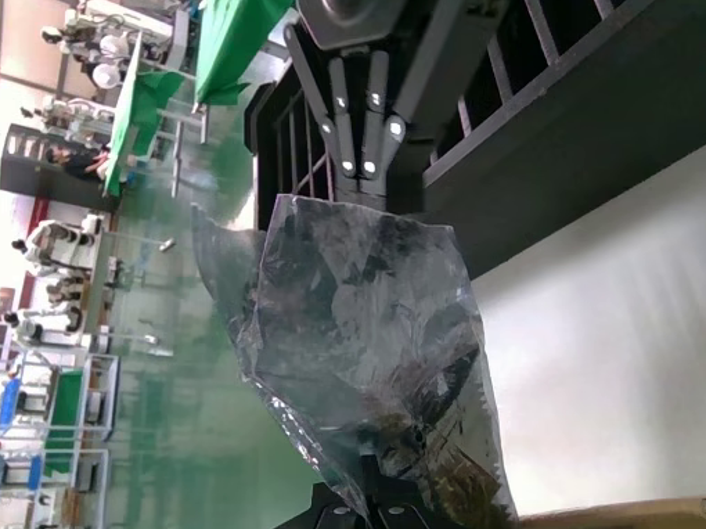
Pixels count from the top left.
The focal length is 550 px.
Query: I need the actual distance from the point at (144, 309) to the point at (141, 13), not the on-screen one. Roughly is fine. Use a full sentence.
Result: A straight line from the point at (144, 309) to the point at (141, 13) would be 10 feet long.
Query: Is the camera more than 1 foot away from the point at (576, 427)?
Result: yep
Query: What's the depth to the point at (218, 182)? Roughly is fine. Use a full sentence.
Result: The estimated depth of the point at (218, 182) from the camera is 14 feet.
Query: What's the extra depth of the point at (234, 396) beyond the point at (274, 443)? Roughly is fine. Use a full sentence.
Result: Relative to the point at (274, 443), the point at (234, 396) is further back by 2 feet.
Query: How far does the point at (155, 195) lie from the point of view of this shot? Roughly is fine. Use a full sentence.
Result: The estimated depth of the point at (155, 195) from the camera is 21 feet.
